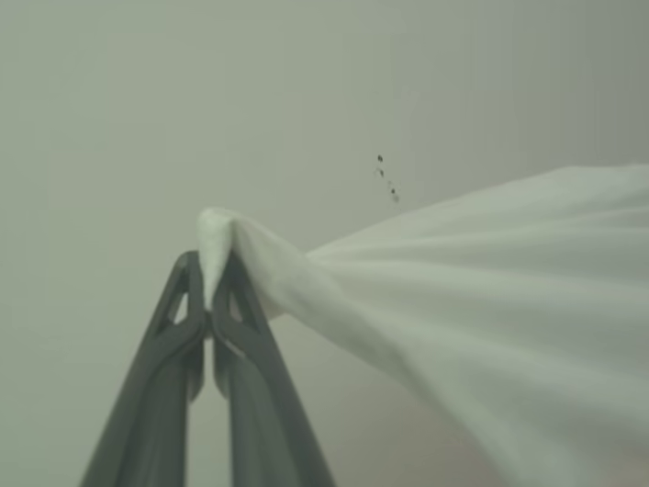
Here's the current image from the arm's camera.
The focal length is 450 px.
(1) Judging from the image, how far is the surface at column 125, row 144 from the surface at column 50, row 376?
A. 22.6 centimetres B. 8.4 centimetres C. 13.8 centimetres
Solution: A
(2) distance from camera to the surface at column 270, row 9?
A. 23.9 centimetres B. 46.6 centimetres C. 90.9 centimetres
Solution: B
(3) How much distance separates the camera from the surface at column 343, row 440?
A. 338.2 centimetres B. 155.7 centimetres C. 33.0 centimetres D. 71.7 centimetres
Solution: C
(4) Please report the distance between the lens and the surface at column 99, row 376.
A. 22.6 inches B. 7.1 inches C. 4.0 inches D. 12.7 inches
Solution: D
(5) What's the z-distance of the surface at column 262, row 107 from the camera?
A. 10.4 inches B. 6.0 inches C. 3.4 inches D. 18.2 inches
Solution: D
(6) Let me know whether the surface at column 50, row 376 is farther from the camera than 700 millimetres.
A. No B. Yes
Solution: A
